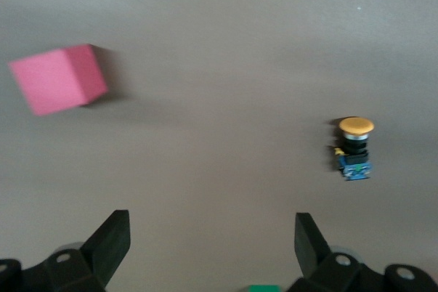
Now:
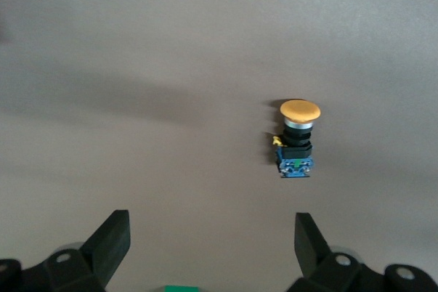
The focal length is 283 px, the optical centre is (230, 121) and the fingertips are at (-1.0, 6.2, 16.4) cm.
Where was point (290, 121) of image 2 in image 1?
[348, 135]
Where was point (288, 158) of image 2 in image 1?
[350, 164]
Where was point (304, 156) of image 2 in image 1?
[363, 161]
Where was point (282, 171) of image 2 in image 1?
[346, 175]
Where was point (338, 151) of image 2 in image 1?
[390, 154]
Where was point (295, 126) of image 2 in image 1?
[353, 138]
